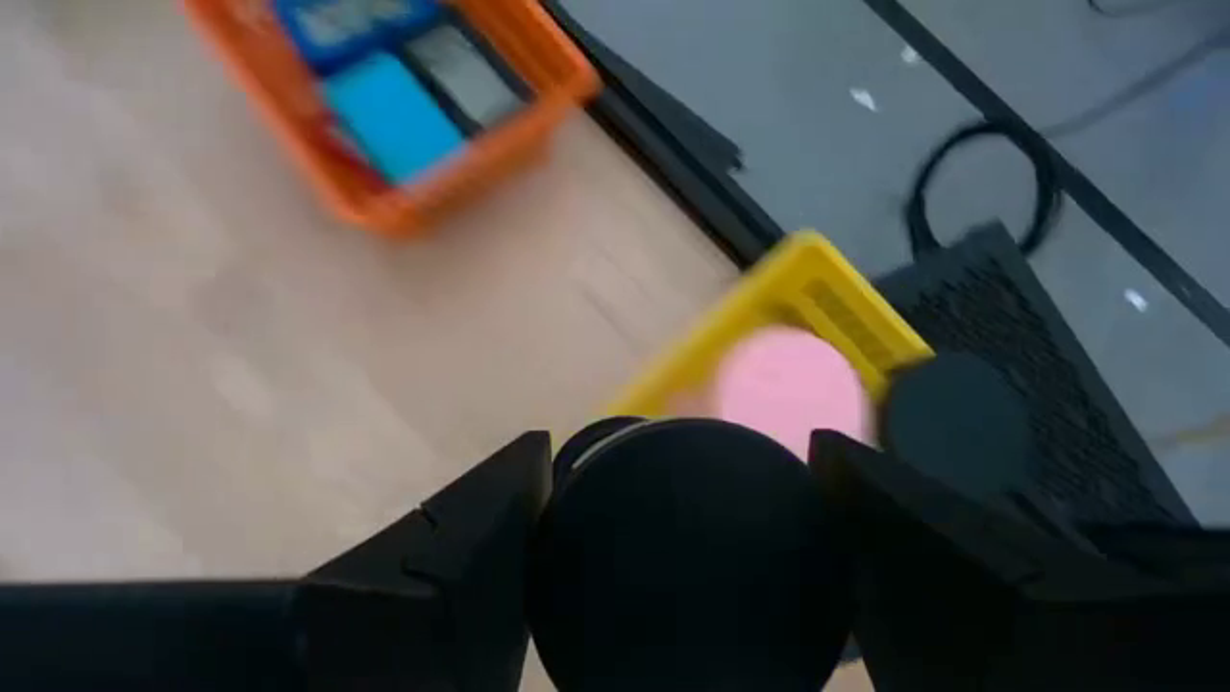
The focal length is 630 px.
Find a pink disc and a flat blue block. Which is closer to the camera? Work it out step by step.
Pink disc: at (787, 391), depth ≈ 18.1 cm
Flat blue block: at (394, 112), depth ≈ 25.9 cm
Depths: 18.1 < 25.9
Answer: pink disc
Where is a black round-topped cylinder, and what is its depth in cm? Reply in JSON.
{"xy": [690, 548], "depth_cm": 8.7}
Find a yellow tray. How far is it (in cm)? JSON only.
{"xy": [817, 310], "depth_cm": 24.5}
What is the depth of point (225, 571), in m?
0.24
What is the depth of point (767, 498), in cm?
8.9
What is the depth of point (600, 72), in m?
0.30
